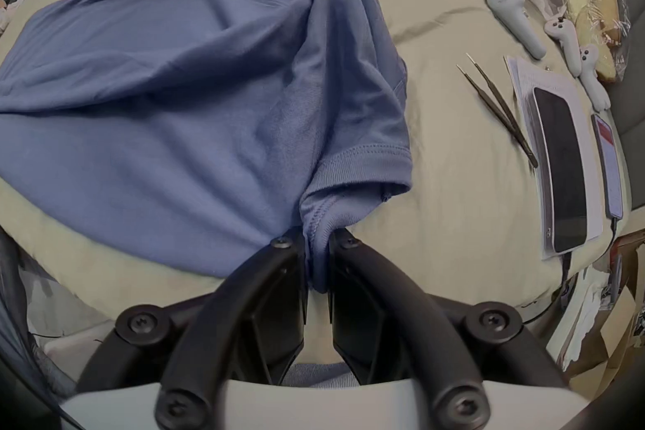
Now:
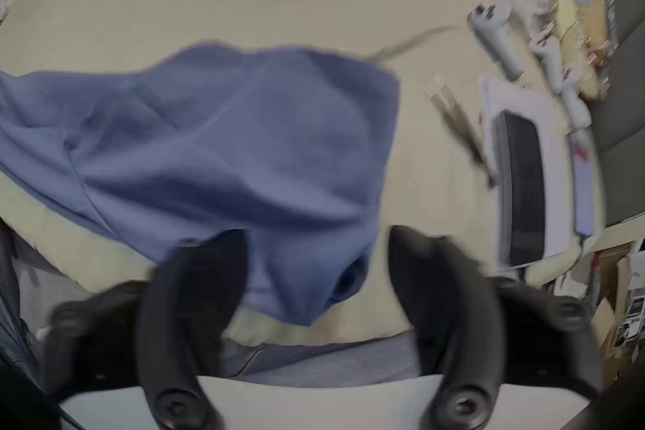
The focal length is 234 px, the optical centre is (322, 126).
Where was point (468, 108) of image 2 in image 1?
[500, 87]
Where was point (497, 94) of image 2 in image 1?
[525, 73]
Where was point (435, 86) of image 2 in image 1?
[467, 65]
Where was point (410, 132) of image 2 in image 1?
[449, 112]
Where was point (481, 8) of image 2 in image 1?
out of view
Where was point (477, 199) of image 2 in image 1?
[522, 182]
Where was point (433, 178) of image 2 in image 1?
[477, 161]
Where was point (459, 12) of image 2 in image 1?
out of view
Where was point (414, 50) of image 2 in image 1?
[439, 29]
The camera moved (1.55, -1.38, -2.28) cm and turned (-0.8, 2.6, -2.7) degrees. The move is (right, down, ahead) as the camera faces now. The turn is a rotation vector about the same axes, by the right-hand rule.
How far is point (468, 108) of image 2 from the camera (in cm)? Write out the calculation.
In image 1: (500, 87)
Lens distortion: too large to triangulate
Estimated depth ≈ 21.6 cm
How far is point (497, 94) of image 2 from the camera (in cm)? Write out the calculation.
In image 1: (525, 73)
Lens distortion: too large to triangulate
Estimated depth ≈ 23.1 cm
